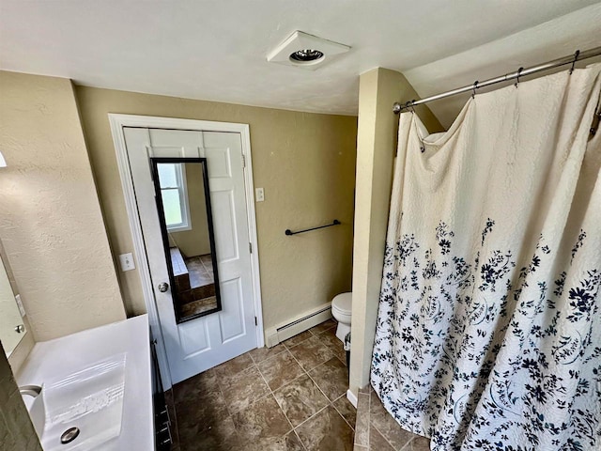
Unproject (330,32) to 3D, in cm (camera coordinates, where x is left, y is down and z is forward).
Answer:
(-11, -70, 87)

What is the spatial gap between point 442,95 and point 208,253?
1.76m

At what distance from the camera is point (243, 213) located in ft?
6.35

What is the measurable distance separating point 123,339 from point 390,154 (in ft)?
5.99

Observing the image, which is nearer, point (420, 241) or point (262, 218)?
point (420, 241)

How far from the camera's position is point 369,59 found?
111cm

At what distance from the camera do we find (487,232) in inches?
40.6

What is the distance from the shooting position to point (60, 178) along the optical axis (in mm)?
1236

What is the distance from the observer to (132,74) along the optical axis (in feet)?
3.89

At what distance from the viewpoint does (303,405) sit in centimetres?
175

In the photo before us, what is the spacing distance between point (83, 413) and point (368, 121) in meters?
1.91

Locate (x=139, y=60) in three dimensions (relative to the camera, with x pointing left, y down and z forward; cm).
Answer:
(70, -71, 104)

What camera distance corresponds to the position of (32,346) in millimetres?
1283

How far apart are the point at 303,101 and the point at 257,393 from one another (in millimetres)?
2231

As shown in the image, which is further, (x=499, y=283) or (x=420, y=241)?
(x=420, y=241)

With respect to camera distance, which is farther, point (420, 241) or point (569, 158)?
point (420, 241)

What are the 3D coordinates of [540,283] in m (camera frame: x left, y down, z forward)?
(-0.87, 0.21, 0.87)

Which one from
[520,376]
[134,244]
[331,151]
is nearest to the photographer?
[520,376]

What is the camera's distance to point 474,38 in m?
0.96

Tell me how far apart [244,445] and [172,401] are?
679mm

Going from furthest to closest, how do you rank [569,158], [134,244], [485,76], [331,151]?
[331,151] > [134,244] > [485,76] > [569,158]

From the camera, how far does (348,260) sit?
2.76 meters

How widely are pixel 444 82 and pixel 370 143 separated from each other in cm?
50
